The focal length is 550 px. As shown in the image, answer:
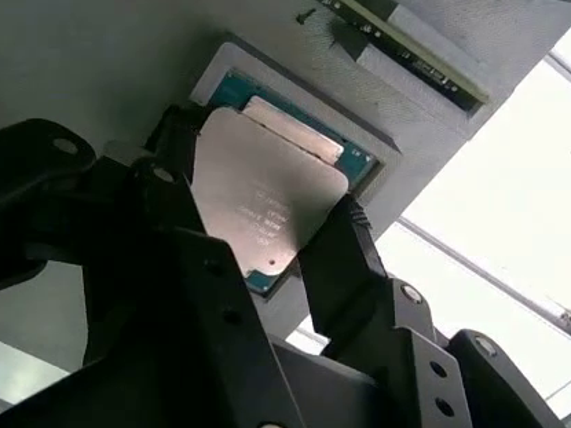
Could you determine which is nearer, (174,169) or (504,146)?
(174,169)

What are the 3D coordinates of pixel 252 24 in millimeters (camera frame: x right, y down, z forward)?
(-9, -48, 138)

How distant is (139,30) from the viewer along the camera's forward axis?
135mm

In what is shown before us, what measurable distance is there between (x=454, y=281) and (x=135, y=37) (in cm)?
13.0

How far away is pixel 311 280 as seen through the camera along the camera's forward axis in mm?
151

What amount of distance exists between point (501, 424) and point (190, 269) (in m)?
0.066

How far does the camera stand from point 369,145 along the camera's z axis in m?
0.147

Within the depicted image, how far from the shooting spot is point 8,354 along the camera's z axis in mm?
190

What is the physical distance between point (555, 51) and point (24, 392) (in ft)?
0.696

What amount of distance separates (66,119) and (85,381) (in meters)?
0.096

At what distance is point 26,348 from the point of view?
0.184 m

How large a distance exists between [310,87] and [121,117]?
52 mm

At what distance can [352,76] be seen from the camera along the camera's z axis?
0.147 metres

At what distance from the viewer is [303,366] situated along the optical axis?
90 mm

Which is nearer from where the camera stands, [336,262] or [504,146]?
[336,262]

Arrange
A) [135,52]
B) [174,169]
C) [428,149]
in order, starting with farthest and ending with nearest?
[428,149], [135,52], [174,169]

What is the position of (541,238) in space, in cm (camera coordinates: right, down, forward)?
(8.3, 0.8, 18.7)

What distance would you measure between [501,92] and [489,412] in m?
0.084

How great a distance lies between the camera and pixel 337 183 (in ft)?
0.491

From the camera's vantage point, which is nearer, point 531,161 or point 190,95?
point 190,95

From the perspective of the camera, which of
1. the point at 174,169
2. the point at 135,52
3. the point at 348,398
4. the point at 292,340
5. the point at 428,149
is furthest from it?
the point at 292,340

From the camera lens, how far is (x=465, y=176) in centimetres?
17.2

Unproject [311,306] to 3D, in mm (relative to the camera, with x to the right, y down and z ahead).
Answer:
(7, 24, 146)
